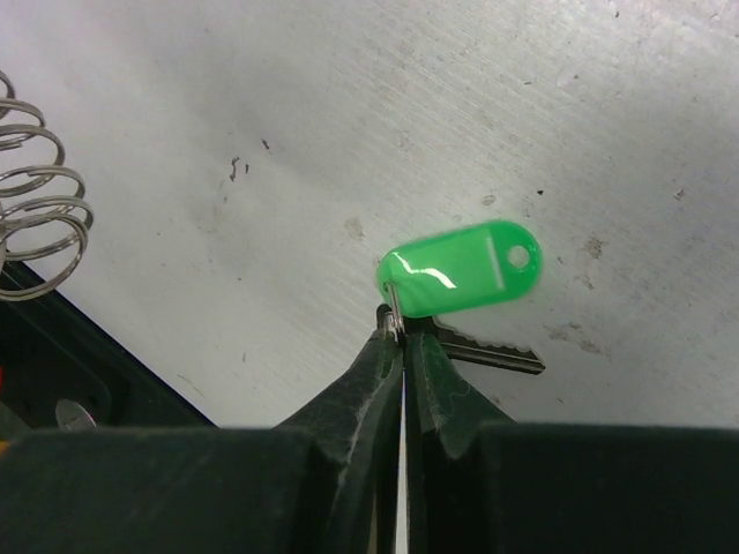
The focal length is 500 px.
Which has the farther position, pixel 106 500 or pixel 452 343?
pixel 452 343

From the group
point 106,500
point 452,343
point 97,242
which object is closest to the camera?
point 106,500

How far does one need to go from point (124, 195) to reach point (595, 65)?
17.3cm

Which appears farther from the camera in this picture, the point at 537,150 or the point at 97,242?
the point at 97,242

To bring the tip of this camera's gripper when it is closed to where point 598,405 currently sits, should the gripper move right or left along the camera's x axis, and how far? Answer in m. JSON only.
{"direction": "right", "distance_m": 0.055}

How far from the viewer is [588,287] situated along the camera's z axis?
12.9 cm

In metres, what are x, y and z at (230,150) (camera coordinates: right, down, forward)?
(-0.046, -0.042, 0.170)

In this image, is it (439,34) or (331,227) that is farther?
(331,227)

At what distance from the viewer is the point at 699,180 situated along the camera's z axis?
109 millimetres

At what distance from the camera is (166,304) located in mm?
209

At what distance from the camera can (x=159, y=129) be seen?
0.182 metres

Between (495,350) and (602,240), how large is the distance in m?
0.044

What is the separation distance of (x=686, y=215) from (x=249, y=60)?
0.130 m

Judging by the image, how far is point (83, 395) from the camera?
0.799ft

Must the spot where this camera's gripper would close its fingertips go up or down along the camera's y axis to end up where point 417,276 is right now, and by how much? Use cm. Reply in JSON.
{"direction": "up", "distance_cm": 1.8}

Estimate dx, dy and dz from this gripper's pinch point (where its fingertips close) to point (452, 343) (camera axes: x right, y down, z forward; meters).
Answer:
(0.015, 0.002, 0.004)

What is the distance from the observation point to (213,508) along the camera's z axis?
31 mm

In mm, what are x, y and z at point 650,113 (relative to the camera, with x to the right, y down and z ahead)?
(65, -38, 110)

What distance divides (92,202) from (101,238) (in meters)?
0.015

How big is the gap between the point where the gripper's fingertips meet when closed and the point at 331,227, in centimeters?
4.2

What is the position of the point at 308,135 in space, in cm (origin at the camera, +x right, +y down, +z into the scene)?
(-1.8, -4.3, 15.4)

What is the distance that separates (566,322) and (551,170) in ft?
0.138

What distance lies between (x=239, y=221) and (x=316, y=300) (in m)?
0.039

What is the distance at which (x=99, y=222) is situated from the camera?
213 millimetres

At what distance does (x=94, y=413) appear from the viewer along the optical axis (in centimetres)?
24.5

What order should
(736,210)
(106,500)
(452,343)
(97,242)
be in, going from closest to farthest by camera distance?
(106,500) < (736,210) < (452,343) < (97,242)

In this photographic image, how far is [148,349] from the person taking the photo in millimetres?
225
